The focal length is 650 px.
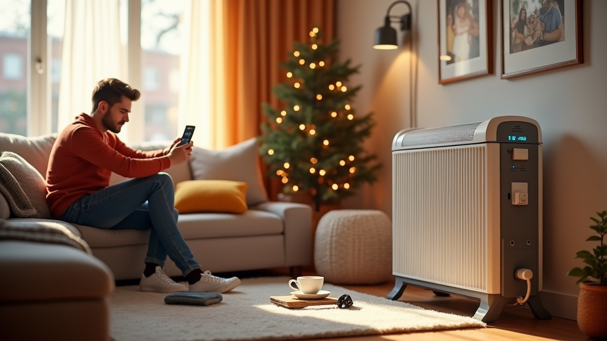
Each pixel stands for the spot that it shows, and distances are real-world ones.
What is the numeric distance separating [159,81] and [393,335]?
118 inches

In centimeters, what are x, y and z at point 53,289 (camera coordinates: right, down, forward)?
(-66, 32, 173)

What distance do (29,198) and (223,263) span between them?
1.13 m

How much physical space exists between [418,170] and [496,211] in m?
0.56

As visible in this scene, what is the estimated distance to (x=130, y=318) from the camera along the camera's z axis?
8.45 ft

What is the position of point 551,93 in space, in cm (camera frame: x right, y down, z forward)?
(113, -35, 297)

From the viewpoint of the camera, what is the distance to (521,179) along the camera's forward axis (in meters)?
2.79

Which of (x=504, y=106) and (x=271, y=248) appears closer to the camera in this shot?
(x=504, y=106)

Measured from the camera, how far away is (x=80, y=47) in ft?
14.4

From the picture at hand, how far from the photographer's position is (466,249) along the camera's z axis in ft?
9.38

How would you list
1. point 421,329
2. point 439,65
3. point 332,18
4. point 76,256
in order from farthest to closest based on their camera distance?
point 332,18 > point 439,65 > point 421,329 > point 76,256

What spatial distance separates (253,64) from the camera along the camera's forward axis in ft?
15.9

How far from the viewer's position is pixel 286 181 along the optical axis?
4.45 m

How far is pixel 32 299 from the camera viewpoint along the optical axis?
1.72 metres

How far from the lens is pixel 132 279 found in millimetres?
3584

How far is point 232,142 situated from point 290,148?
27.3 inches

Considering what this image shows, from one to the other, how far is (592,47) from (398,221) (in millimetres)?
1232

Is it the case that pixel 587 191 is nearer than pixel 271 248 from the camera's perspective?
Yes

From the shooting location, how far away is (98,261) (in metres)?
1.86

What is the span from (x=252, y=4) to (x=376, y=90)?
1159mm

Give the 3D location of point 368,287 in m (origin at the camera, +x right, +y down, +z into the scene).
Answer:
(0.37, 0.67, 3.73)

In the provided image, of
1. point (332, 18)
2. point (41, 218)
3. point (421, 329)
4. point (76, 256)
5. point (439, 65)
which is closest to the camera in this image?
point (76, 256)

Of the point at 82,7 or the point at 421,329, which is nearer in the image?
the point at 421,329
